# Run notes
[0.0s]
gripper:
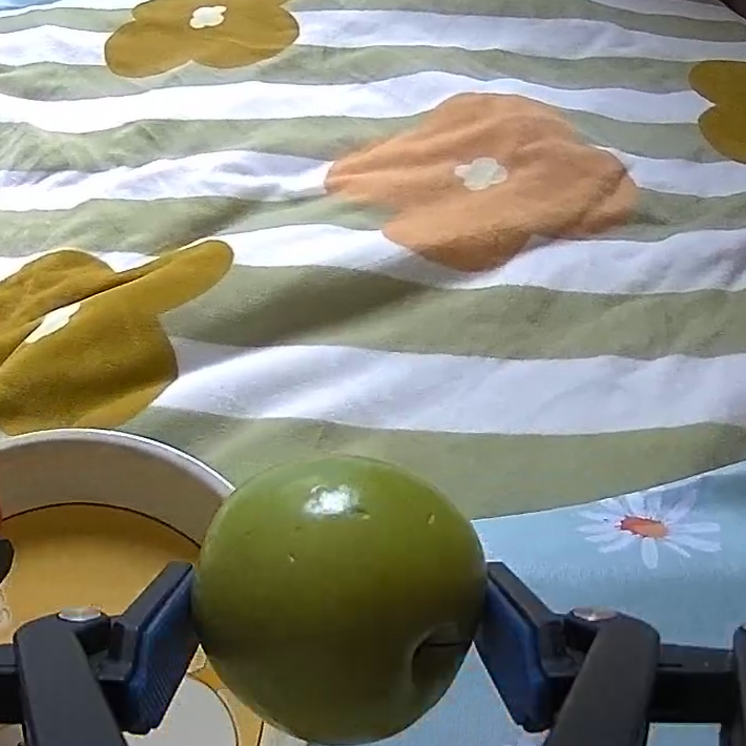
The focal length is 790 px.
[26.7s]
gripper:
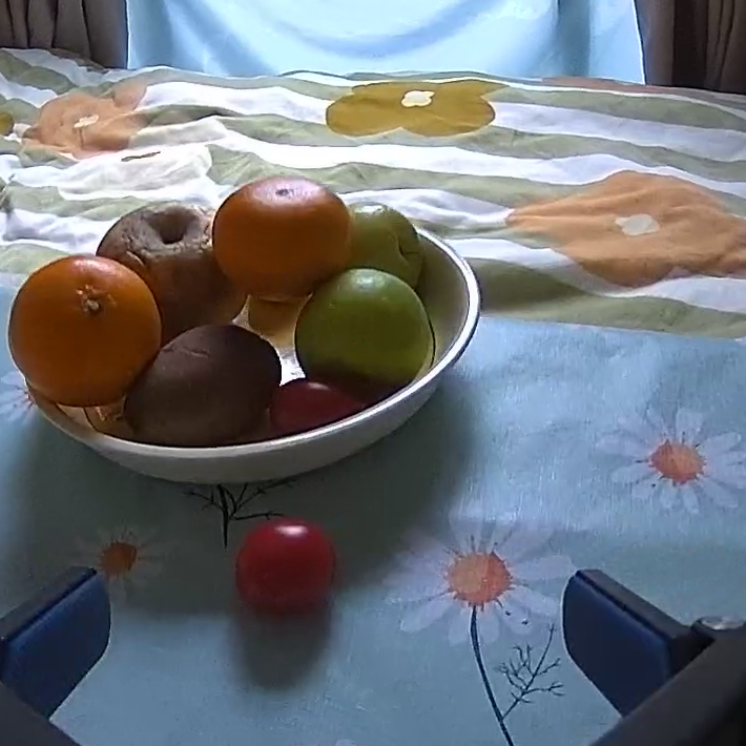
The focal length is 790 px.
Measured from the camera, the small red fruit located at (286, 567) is 23.9 cm away.
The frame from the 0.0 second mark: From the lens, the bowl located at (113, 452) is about 29.4 cm away.
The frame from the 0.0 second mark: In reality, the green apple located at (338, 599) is 4.7 cm wide.
